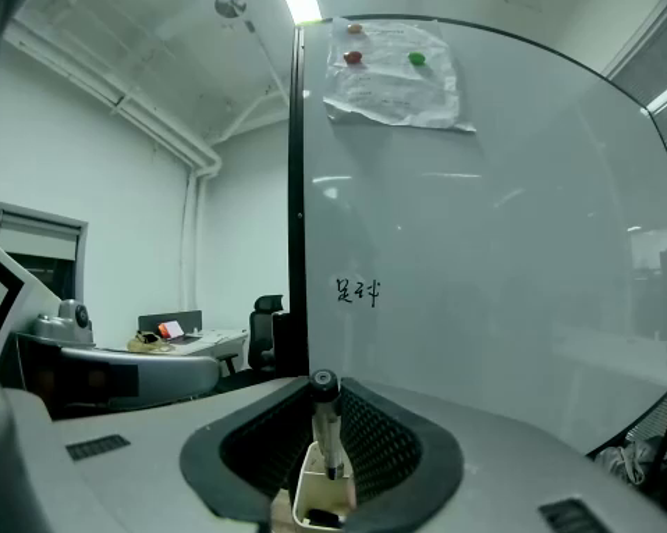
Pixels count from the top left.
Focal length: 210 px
[request] Tell me the distance from the viewpoint to the whiteboard marker located at (326,423). I need it in metres.
[reply] 0.1
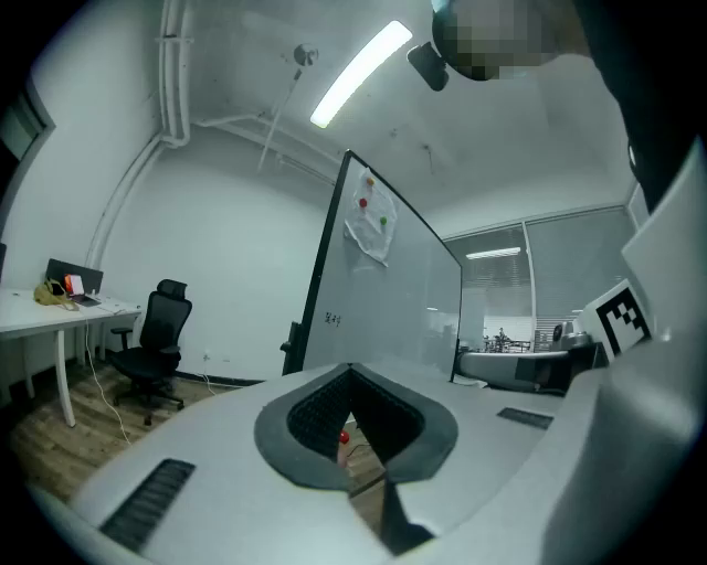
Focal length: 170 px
[request] Tell me the distance from the viewpoint to the whiteboard located at (387,297). I need it in metres.
[reply] 0.6
